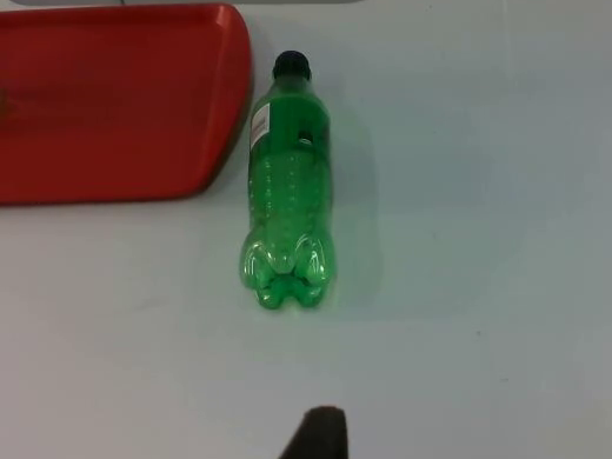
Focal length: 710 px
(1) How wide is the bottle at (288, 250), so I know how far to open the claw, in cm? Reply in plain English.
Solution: The bottle at (288, 250): about 5.7 cm.
